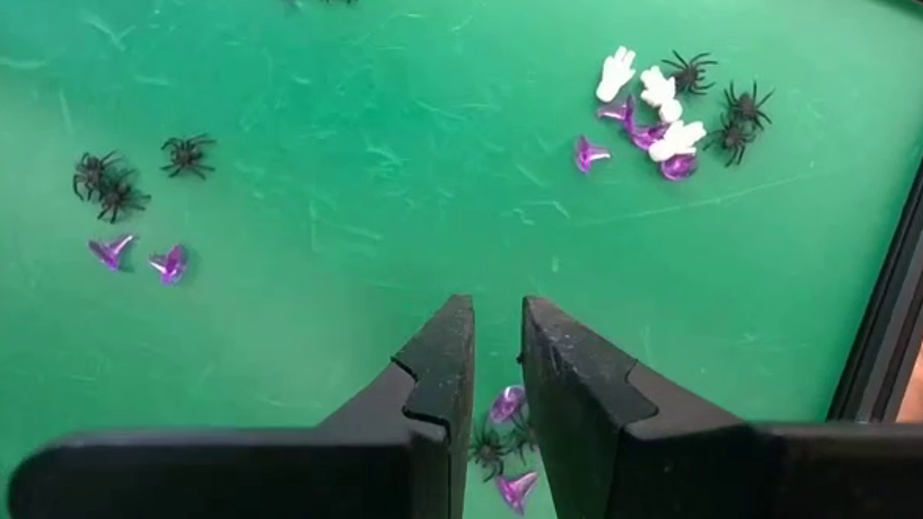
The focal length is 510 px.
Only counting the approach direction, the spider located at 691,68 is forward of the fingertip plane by 24.4 centimetres.
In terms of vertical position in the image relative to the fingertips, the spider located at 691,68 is further up.
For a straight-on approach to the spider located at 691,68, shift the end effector 13.7 centimetres to the right and 4.3 centimetres up.
